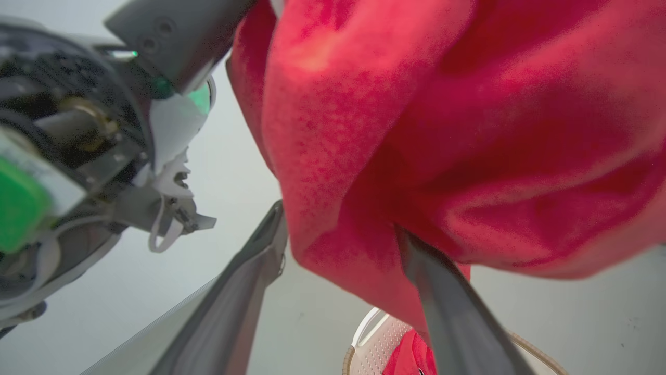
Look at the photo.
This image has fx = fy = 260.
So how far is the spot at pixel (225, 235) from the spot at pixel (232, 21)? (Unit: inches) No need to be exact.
28
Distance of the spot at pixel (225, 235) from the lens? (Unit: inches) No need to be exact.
28
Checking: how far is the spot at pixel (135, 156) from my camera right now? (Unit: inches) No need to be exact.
3
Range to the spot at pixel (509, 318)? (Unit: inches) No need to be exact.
21
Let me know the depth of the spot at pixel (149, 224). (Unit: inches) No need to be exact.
4
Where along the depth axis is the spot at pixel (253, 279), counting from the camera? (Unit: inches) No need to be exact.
3
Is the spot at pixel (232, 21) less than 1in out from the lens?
nope
